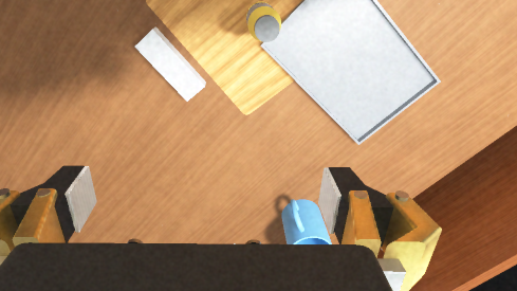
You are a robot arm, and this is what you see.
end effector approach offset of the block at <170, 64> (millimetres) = 386
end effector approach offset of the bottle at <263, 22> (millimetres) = 289
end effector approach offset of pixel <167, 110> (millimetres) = 409
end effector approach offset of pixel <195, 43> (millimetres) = 409
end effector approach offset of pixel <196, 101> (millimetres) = 409
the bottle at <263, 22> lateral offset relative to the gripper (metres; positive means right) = 0.050
